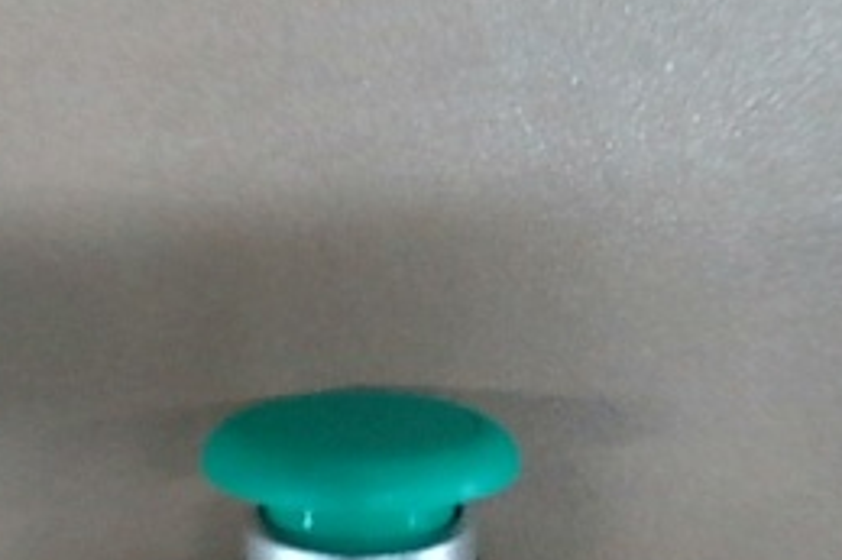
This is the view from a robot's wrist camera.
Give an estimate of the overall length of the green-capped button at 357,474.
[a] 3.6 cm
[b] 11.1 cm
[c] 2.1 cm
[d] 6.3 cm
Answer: [a] 3.6 cm
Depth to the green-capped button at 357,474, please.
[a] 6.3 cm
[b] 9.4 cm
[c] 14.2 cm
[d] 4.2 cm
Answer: [c] 14.2 cm
